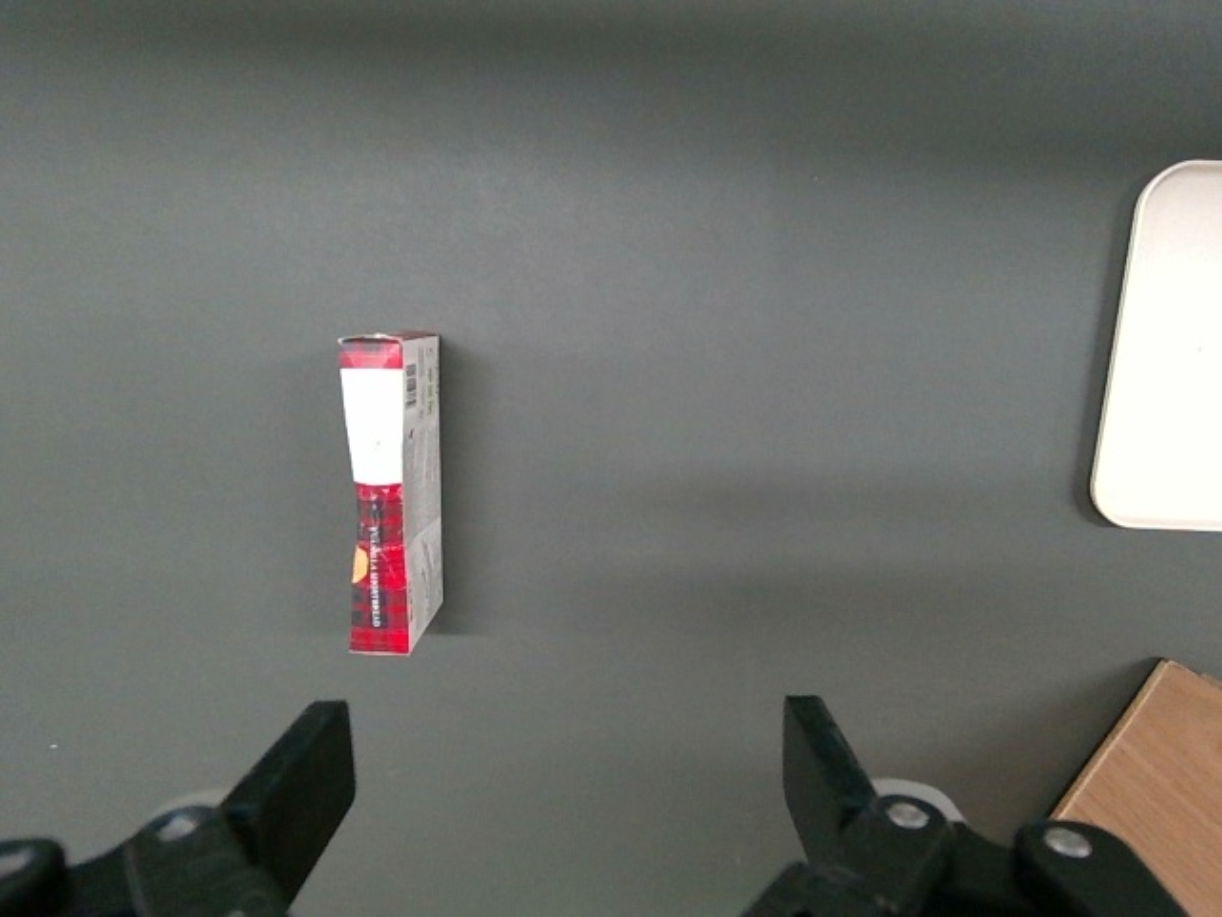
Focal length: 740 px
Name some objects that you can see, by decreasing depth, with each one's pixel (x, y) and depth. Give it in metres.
1. white tray: [1159, 440]; 0.545 m
2. brown wooden board: [1156, 780]; 0.545 m
3. red and white box: [390, 383]; 0.438 m

